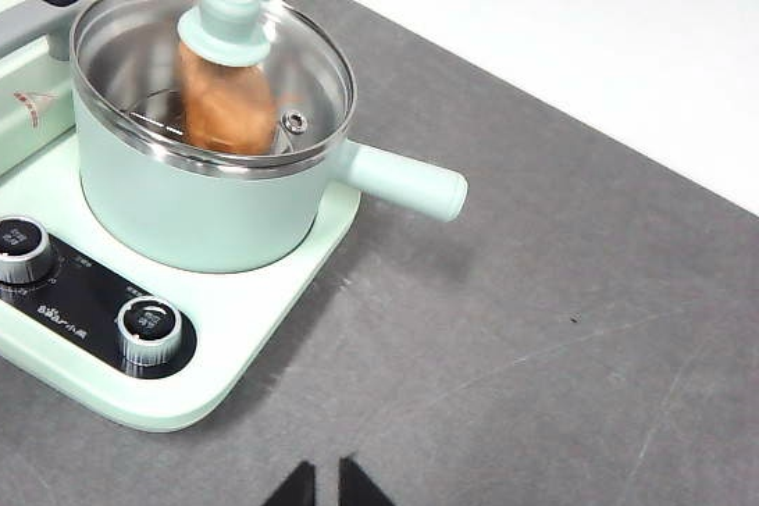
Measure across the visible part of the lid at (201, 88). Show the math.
True span ≈ 15.0 cm
Opposite edges: (77, 88), (355, 88)
Apparent span = 355 - 77 = 278 px
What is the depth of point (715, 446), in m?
0.487
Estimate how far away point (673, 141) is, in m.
0.677
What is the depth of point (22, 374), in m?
0.374
